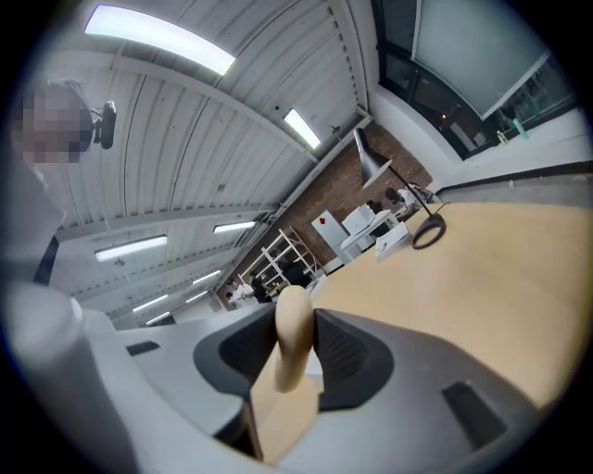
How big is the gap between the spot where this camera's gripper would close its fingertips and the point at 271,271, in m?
4.913

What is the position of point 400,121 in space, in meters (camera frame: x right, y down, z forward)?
(2.162, -2.315, 1.970)

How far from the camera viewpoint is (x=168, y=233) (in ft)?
7.271

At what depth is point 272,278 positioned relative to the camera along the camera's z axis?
4.546 metres

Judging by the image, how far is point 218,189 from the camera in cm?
236.0

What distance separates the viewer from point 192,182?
1834 millimetres

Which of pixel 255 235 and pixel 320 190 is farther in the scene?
pixel 255 235

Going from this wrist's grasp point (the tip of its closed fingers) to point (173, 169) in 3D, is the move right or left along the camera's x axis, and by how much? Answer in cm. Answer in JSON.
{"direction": "left", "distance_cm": 165.7}

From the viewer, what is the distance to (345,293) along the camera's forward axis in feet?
1.851

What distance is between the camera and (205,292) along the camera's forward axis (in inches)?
203.78

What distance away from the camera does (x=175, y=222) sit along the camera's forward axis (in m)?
1.936

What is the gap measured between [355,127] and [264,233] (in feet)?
14.505

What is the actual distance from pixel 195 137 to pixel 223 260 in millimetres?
4995

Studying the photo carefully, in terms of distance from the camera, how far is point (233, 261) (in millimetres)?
5488

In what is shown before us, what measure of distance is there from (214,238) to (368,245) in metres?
4.281

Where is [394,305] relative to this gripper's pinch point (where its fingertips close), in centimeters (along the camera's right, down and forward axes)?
(25.7, 12.8, 18.0)

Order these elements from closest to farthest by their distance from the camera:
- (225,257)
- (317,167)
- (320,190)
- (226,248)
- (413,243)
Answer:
(413,243) → (317,167) → (320,190) → (226,248) → (225,257)

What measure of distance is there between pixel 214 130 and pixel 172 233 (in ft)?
7.228

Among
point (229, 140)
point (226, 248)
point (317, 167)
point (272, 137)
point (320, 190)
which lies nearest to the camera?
point (229, 140)

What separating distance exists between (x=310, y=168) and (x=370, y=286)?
398.4cm

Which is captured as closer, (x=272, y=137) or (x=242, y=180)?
(x=272, y=137)

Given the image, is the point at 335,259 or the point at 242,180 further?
the point at 335,259

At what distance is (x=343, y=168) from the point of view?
3479mm

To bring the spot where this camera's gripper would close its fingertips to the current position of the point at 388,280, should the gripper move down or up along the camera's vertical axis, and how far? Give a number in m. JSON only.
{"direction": "down", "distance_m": 0.102}

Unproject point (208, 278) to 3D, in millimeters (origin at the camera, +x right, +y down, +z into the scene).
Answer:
(-3511, 1776, 4901)

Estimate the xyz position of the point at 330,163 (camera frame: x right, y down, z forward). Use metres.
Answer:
(0.977, -1.992, 3.605)

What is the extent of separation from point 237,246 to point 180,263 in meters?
1.961
